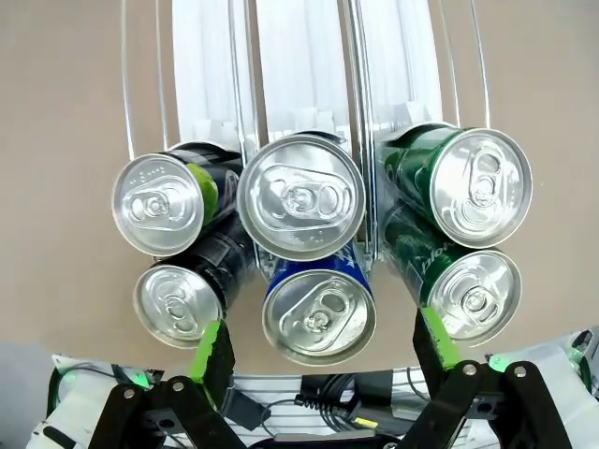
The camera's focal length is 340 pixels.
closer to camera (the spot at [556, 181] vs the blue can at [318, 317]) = The blue can at [318, 317].
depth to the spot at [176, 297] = 17 centimeters.
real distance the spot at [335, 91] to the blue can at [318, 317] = 18 centimeters.
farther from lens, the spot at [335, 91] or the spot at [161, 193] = The spot at [335, 91].
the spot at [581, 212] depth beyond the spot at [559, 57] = 4 centimeters.
